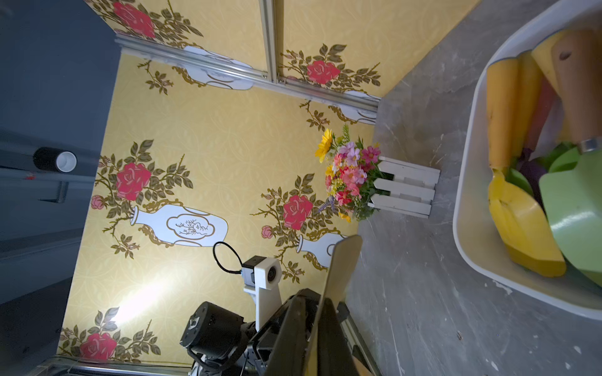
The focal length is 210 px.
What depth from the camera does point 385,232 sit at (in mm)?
535

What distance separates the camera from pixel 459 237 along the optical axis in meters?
0.255

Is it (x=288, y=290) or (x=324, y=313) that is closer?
(x=324, y=313)

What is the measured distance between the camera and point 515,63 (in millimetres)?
212

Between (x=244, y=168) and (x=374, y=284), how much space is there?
1.781 feet

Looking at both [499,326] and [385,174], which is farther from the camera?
[385,174]

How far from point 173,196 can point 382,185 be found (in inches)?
27.38

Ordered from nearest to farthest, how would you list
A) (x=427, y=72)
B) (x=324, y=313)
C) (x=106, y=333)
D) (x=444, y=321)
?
1. (x=324, y=313)
2. (x=444, y=321)
3. (x=427, y=72)
4. (x=106, y=333)

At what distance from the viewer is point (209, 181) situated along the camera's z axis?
29.52 inches

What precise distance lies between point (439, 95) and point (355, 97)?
1.249ft

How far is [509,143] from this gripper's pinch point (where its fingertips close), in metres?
0.258

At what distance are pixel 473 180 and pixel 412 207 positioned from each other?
15.3cm

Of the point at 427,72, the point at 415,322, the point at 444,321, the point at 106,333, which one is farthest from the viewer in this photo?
the point at 106,333

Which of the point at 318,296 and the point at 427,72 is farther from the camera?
the point at 427,72

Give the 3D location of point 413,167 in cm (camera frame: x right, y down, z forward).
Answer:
(19.7, -3.8, 39.2)

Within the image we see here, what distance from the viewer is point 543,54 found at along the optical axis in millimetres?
190

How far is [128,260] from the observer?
0.726 metres

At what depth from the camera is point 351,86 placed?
734mm

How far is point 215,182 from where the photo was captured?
29.60 inches

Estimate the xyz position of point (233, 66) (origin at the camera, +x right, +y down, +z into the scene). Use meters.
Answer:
(-0.256, -0.398, 0.736)

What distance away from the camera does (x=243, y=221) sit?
766 millimetres

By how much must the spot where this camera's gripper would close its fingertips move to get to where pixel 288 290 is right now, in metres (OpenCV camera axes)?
(-0.069, 0.302, 0.693)

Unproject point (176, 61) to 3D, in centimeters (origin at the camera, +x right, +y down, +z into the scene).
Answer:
(-45.1, -41.3, 73.3)

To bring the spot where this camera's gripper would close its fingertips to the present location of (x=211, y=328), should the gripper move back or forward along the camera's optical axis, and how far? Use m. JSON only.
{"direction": "forward", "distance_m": 0.195}

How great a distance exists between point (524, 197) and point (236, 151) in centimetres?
73.4

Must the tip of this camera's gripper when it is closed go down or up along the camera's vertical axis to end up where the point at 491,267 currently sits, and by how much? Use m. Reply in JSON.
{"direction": "down", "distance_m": 0.025}

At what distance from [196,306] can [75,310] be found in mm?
390
